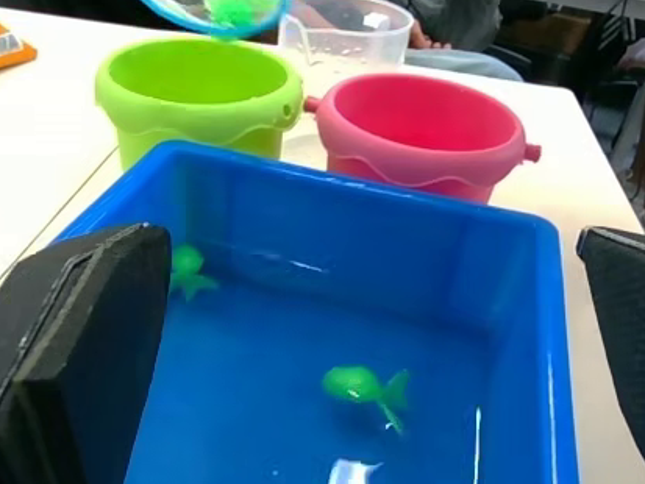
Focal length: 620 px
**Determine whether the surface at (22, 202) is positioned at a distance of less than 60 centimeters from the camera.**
yes

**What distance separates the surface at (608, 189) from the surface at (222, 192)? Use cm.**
32.6

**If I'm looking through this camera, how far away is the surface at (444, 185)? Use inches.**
11.6

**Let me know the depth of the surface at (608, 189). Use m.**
0.479

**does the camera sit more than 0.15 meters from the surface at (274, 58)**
yes

